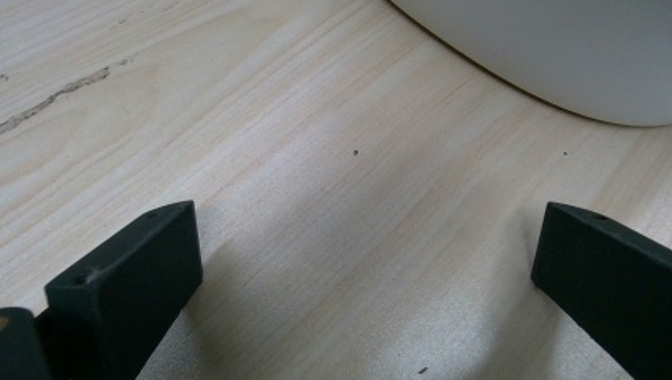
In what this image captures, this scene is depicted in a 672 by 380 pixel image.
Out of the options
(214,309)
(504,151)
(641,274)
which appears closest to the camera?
(641,274)

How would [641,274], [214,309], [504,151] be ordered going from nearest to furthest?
[641,274] → [214,309] → [504,151]

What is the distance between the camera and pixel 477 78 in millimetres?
132

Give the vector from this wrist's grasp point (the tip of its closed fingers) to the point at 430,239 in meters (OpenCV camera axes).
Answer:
(0.019, 0.008, -0.010)

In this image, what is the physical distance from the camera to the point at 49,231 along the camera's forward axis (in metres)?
0.10

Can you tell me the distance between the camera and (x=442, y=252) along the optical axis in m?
0.10

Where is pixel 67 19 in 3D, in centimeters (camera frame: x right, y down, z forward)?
(-11.6, -7.3, 14.7)

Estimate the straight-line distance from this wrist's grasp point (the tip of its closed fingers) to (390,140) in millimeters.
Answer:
27

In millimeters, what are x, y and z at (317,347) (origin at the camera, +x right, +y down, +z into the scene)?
(-5, 42, 91)

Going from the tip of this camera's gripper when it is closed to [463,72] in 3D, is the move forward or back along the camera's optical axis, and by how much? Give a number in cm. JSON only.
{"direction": "forward", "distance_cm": 2.0}

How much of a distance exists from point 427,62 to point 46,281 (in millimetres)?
147

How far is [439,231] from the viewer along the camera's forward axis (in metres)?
0.10

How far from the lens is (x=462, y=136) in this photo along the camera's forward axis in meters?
0.12

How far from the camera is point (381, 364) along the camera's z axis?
89 mm

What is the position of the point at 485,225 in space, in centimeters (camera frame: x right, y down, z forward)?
(4.6, 1.1, 10.6)

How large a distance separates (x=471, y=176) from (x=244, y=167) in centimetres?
7.5

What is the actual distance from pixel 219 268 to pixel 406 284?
0.05 meters

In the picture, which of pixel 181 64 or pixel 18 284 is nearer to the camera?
pixel 18 284

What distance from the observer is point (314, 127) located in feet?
0.40

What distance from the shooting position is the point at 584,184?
0.368 ft

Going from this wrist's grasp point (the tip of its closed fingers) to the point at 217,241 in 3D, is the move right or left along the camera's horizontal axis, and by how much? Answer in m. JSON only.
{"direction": "left", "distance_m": 0.045}

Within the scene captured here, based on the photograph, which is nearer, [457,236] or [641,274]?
[641,274]

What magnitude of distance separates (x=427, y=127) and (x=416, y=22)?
5.5cm

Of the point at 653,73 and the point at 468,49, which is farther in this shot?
the point at 468,49

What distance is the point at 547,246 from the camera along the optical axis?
8.3cm
